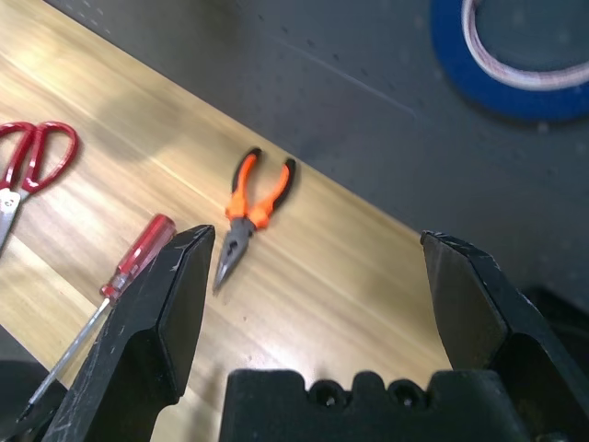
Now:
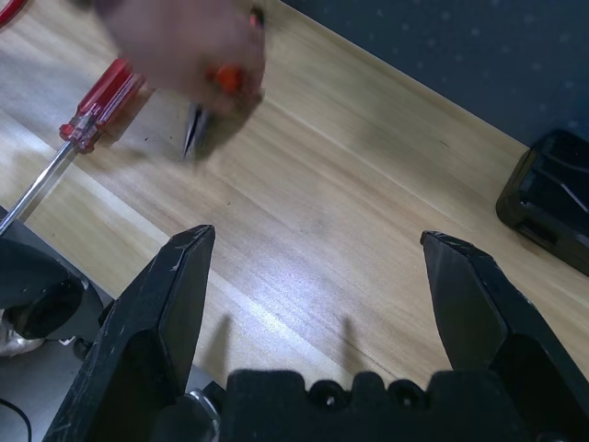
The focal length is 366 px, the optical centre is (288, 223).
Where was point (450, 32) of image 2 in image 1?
[442, 206]
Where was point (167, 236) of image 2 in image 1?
[196, 393]
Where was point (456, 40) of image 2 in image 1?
[447, 212]
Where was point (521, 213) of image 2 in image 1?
hidden
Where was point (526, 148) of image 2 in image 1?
hidden
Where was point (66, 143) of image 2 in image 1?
[106, 300]
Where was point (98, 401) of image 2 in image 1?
on the gripper
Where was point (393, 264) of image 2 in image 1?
hidden
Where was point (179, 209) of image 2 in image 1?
[206, 365]
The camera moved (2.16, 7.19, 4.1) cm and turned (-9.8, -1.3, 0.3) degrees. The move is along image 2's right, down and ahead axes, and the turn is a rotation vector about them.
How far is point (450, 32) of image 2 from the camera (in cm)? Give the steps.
In image 1: (442, 206)
Lens distortion: small
With the camera's turn undone = (442, 206) rotated by (9.8, 1.3, -0.3) degrees = (455, 141)
Disparity in y = 141 − 32 = 109 px
Pixels from centre = 141 − 223 = -82 px
Depth = (focal length × move down − pixels from centre × move ahead) ÷ disparity = (366 × 7.19 − (-82) × 4.1) ÷ 109 = (2631.54 − (-336.2)) ÷ 109 = 2967.74 ÷ 109 = 27.2 cm
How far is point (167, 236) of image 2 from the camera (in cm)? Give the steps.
In image 1: (196, 393)
Lens distortion: small
With the camera's turn undone = (196, 393) rotated by (9.8, 1.3, -0.3) degrees = (211, 322)
Disparity in y = 322 − 236 = 86 px
Pixels from centre = 322 − 223 = 99 px
Depth = (focal length × move down − pixels from centre × move ahead) ÷ disparity = (366 × 7.19 − 99 × 4.1) ÷ 86 = (2631.54 − 405.9) ÷ 86 = 2225.64 ÷ 86 = 25.9 cm
